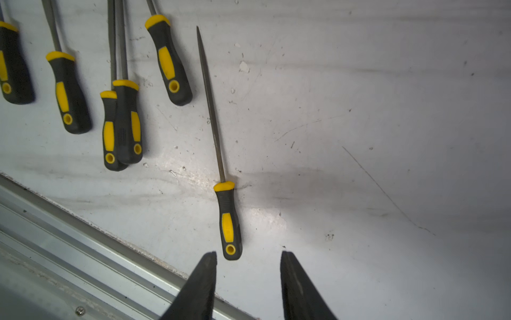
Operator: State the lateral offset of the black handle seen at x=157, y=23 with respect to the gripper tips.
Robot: left: 6.9 centimetres
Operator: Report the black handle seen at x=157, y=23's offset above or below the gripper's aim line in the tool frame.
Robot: up: 11.2 centimetres
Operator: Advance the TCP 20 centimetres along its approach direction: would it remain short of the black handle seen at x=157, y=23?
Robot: no
